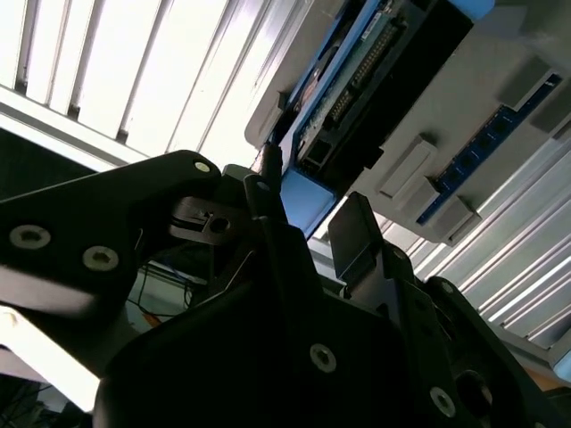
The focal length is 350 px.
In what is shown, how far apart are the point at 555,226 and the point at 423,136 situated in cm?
16.8

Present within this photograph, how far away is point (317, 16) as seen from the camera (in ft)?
0.764

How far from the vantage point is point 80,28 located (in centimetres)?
24.6

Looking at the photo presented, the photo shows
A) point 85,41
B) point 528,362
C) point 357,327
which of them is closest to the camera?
point 357,327

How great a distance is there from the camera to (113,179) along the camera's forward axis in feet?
0.294

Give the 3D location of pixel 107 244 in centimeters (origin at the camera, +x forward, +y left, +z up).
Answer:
(7.2, 3.6, -0.7)

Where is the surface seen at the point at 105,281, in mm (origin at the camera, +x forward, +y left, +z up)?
(66, 34, -13)

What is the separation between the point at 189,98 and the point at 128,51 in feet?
0.171

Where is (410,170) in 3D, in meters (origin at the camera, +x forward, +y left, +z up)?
(0.279, -0.100, 0.032)

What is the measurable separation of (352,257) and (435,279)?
3.0 cm

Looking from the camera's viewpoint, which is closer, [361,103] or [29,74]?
[361,103]

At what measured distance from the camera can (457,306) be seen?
0.372ft

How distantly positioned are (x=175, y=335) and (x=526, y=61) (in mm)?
287

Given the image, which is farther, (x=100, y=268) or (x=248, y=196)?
(x=248, y=196)

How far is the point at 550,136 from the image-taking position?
27.1 centimetres

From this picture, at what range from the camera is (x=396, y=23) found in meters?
0.105

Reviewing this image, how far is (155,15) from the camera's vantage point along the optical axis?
9.47 inches

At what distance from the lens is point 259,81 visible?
0.263 m

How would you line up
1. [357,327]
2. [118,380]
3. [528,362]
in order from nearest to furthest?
[118,380] < [357,327] < [528,362]

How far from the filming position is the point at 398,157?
0.917 feet

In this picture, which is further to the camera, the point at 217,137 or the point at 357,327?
the point at 217,137

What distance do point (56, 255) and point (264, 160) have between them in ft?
0.269

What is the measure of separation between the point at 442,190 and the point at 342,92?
0.625 ft
